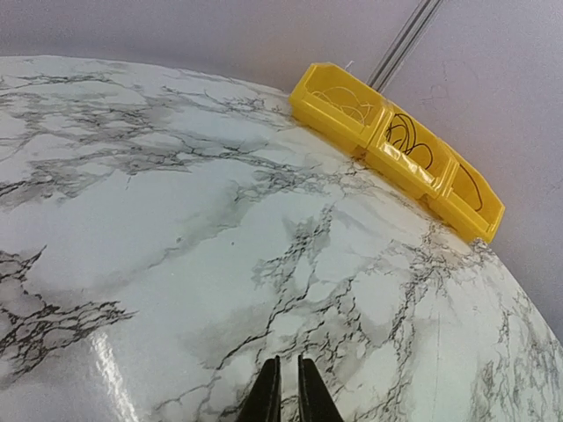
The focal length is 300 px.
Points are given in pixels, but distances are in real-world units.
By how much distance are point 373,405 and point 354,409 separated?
0.048 ft

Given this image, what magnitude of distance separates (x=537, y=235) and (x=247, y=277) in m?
0.568

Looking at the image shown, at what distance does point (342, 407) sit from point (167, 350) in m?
0.093

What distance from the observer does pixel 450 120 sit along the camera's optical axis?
538mm

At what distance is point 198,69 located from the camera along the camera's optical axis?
15.39 inches

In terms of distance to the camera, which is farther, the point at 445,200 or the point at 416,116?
the point at 416,116

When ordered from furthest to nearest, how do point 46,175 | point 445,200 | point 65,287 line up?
point 445,200 → point 46,175 → point 65,287

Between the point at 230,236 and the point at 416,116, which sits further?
the point at 416,116

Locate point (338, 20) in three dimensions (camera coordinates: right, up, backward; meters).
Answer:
(0.093, 0.358, -0.457)

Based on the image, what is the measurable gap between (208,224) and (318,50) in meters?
0.457

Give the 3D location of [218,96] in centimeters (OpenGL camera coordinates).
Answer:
(-8.3, 14.6, -33.4)

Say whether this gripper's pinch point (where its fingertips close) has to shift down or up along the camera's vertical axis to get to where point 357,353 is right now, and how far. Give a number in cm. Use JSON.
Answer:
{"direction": "down", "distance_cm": 3.0}

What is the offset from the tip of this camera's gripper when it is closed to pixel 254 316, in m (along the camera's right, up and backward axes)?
(-0.018, 0.000, -0.059)

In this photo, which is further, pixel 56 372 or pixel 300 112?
pixel 300 112

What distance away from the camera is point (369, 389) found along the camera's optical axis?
14.7 cm

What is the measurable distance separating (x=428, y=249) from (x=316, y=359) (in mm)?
224

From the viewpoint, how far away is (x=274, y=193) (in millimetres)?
242

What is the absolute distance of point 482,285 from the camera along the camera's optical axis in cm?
32.6

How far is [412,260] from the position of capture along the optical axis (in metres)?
0.273

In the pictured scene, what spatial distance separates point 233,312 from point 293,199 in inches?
4.91

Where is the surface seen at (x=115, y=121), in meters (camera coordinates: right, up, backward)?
(-0.141, 0.078, -0.208)

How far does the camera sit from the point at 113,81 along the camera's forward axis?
25.2 cm

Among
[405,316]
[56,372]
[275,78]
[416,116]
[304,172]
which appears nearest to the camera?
[56,372]

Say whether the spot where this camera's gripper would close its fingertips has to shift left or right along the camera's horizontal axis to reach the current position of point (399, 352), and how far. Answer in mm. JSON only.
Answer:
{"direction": "right", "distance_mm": 76}

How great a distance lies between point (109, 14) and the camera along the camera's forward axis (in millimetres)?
260

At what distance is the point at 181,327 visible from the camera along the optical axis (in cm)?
12.7

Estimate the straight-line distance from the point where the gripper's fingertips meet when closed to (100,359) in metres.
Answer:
0.078
